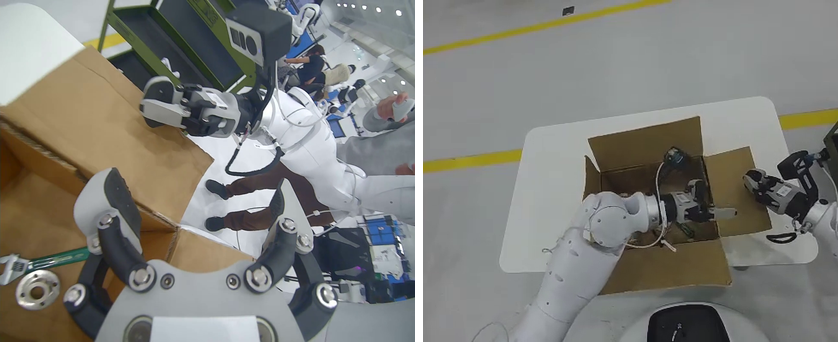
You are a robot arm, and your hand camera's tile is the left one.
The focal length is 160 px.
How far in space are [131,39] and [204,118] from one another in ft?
2.75

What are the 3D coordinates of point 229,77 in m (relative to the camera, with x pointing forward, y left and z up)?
(1.018, -0.184, 0.635)

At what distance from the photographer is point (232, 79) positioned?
1020mm

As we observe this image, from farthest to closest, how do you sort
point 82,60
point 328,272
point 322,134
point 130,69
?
point 328,272 > point 130,69 > point 322,134 > point 82,60

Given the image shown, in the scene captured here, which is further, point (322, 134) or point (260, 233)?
point (260, 233)

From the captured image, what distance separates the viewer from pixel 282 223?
0.265 feet

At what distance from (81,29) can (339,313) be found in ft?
6.35

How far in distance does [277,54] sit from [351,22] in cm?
646.5

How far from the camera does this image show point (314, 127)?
10.48 inches

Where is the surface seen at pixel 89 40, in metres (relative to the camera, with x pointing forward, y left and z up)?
(1.022, 0.812, 0.950)

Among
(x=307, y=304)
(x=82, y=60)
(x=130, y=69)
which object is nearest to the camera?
(x=307, y=304)

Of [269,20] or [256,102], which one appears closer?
[269,20]

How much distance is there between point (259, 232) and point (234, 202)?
42.1 centimetres

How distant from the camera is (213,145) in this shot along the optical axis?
155.2cm

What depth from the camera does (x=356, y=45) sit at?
3408 mm

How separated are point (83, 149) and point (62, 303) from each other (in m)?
0.25

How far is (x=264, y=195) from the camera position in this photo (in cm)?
176.1

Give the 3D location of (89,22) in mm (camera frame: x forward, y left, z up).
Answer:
(1070, 865, 1152)

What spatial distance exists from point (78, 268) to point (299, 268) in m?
0.33

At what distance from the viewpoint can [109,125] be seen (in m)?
0.18

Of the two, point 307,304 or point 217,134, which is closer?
point 307,304

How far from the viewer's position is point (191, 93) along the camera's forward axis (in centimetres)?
20.7

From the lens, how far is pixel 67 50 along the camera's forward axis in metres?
0.33
